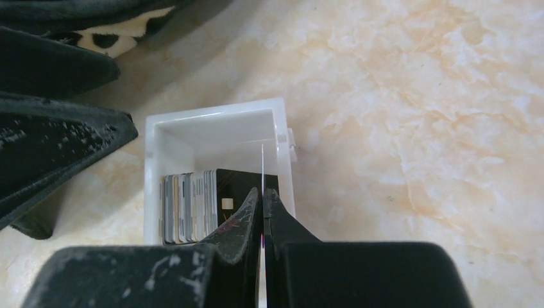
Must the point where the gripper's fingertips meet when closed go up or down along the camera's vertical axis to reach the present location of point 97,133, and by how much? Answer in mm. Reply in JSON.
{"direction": "up", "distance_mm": 29}

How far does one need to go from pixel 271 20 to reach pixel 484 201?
295 millimetres

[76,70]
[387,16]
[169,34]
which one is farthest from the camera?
[169,34]

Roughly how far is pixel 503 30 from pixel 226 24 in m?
0.30

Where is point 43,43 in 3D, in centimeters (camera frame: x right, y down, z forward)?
(-11.7, -5.8, 14.1)

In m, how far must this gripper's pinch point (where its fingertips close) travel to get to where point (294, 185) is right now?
0.14

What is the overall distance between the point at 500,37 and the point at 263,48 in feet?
0.82

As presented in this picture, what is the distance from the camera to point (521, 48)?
0.28 meters

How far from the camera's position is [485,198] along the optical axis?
256 millimetres

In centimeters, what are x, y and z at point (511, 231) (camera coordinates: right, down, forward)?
(21.6, 6.9, 24.7)

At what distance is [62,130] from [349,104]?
0.26 metres

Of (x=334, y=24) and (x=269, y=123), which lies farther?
(x=334, y=24)

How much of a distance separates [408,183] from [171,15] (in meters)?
0.33

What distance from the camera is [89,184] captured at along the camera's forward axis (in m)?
0.32

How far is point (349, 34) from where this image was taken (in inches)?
12.26

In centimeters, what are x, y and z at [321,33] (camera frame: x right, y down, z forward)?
(5.6, -14.1, 31.7)

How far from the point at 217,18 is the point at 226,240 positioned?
0.33m

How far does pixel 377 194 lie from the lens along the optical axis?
27.1cm

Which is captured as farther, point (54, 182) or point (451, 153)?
point (451, 153)

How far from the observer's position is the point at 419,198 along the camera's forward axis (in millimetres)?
264

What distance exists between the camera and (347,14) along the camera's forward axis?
0.32 meters

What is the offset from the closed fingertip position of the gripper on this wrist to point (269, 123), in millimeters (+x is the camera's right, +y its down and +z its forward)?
(2, -49, 97)

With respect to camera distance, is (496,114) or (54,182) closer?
(54,182)

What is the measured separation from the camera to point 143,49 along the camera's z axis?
348 mm

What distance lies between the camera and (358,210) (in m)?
0.27

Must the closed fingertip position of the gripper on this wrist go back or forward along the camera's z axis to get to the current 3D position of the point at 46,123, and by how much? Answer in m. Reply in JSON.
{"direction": "back", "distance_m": 0.054}

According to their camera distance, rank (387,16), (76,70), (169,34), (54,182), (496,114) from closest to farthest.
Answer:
(54,182) → (76,70) → (496,114) → (387,16) → (169,34)
